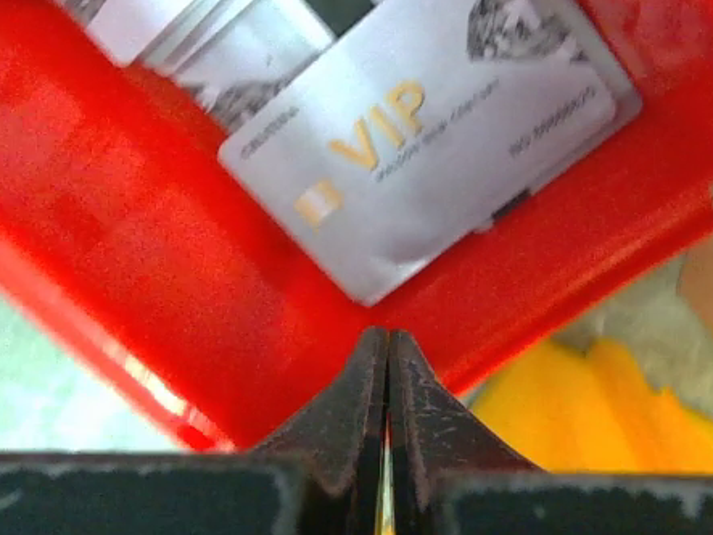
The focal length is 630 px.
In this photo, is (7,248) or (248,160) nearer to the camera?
(7,248)

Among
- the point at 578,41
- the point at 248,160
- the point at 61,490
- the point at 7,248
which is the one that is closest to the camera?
the point at 61,490

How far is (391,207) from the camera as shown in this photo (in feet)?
0.56

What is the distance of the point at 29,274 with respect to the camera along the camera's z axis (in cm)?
12.9

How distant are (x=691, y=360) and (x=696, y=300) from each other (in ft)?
0.11

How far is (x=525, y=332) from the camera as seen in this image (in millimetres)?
139

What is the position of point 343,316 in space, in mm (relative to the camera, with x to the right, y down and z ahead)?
(-3, 14, 180)

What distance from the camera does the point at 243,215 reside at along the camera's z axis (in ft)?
0.60

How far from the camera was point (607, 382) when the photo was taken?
17.9 cm

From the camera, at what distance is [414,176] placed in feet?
0.55

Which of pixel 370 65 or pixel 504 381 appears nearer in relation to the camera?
pixel 370 65

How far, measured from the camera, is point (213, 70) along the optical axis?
16.9cm

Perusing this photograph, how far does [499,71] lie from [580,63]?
0.77 inches

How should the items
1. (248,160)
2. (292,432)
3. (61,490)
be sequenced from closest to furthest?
(61,490) < (292,432) < (248,160)

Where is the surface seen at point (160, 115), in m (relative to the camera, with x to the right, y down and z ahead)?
(-0.054, -0.042, 0.176)

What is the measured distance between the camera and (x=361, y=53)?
0.16m

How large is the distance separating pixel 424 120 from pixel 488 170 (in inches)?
0.84

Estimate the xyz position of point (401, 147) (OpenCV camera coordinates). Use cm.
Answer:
(1.2, -3.2, 16.5)

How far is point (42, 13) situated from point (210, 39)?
4.1 centimetres

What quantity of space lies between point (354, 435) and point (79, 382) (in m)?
0.16

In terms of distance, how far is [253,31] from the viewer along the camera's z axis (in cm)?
16.3

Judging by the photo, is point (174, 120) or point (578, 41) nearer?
point (578, 41)

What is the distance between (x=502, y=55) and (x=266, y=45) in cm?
6.1
